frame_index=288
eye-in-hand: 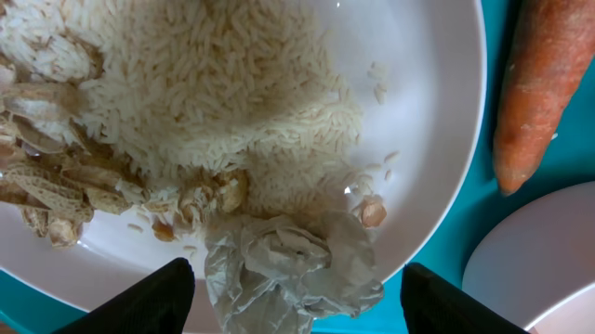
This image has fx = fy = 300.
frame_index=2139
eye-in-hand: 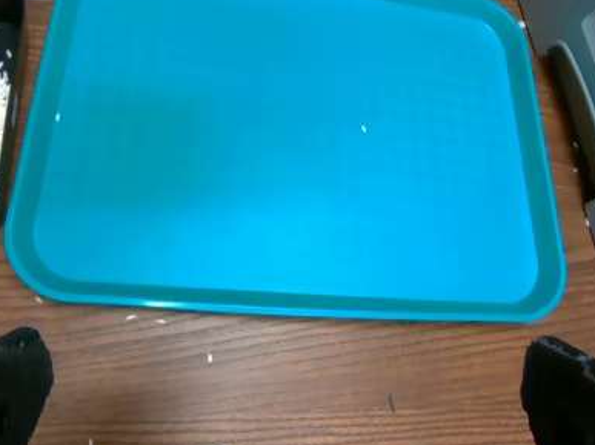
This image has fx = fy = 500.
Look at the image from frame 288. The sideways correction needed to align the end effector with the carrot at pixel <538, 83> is 7.2 cm to the right.
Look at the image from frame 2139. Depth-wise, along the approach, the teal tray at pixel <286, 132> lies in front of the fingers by 29.9 cm.
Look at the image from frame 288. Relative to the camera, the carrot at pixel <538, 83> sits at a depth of 8.8 cm.
